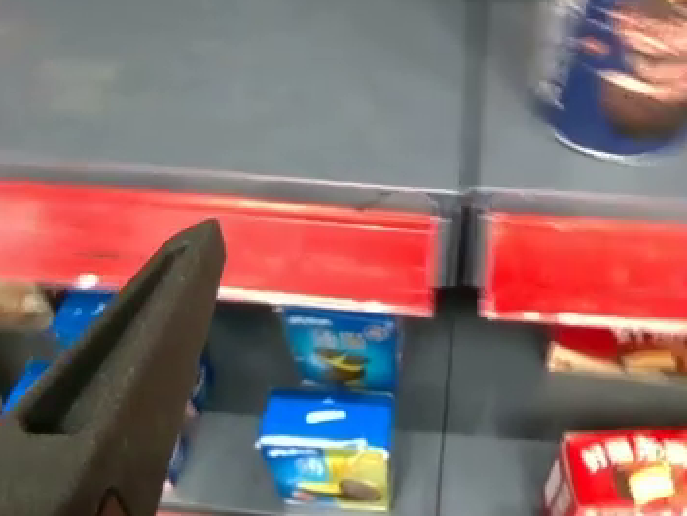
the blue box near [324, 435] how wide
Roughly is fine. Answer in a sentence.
The true width of the blue box near [324, 435] is 99 millimeters.
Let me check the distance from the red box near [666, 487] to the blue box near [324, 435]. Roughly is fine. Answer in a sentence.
Measured point to point, the red box near [666, 487] and the blue box near [324, 435] are 251 millimeters apart.
